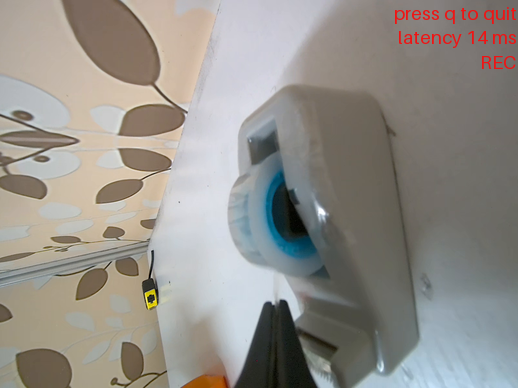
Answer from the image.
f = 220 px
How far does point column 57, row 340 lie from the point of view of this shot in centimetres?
69.3

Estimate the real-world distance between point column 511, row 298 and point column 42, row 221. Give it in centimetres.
71.1

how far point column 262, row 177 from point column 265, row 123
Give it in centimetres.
2.3

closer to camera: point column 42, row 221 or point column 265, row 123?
point column 265, row 123

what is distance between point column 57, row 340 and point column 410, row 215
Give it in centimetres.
97.5

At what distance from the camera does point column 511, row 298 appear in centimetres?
6.9

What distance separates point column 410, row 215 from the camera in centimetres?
9.1

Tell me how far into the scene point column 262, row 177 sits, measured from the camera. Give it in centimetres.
8.4

